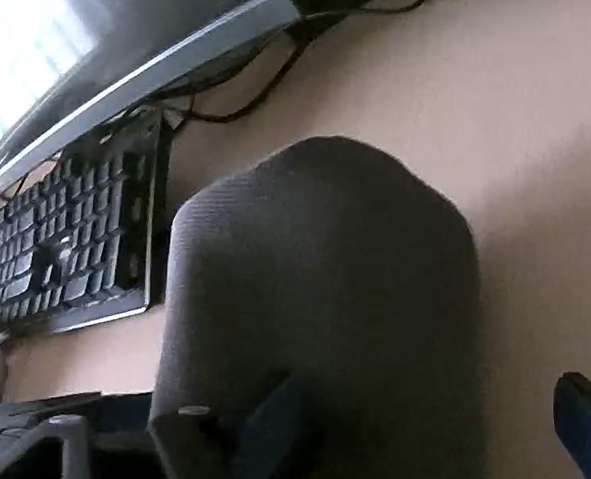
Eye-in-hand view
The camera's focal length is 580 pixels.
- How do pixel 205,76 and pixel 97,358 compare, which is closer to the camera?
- Pixel 97,358
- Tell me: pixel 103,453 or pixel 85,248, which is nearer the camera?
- Pixel 103,453
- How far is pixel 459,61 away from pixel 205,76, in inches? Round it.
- Roughly 9 in
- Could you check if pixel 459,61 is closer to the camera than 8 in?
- No
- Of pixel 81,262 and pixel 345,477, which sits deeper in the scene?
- Pixel 81,262
